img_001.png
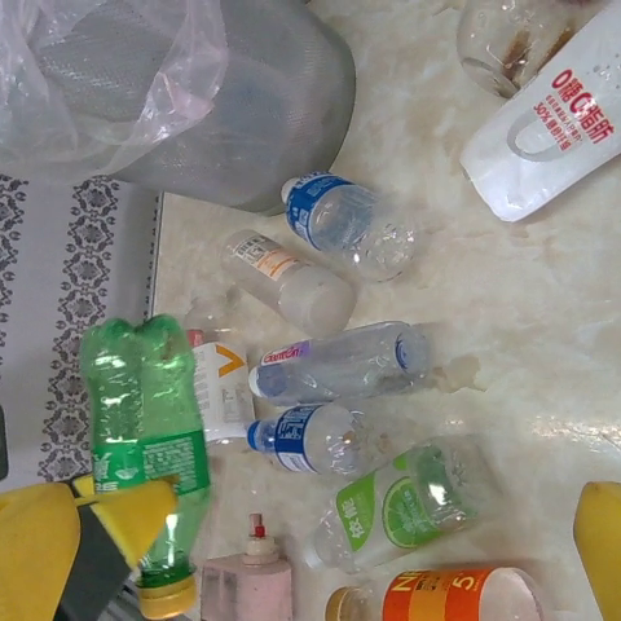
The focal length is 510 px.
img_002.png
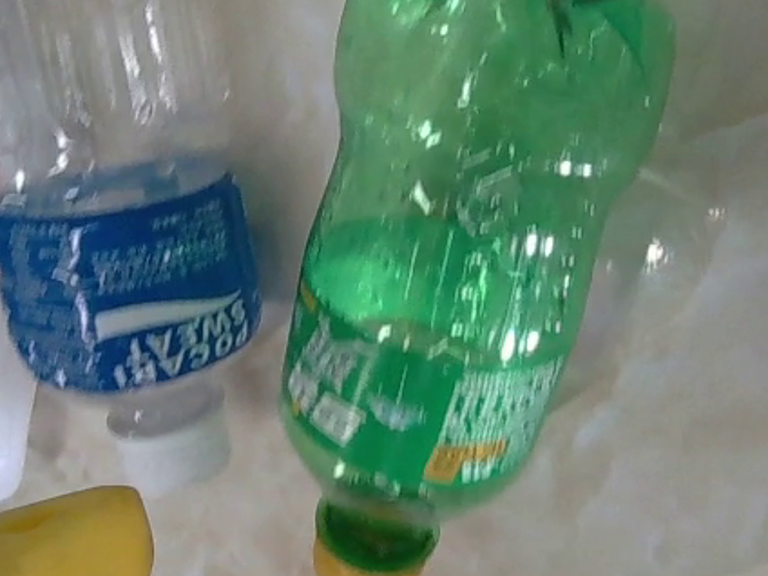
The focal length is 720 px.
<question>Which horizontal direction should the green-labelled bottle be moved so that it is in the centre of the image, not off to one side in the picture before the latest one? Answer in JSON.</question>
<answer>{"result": "right"}</answer>
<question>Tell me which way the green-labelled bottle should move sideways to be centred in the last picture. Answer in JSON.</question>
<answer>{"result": "left"}</answer>
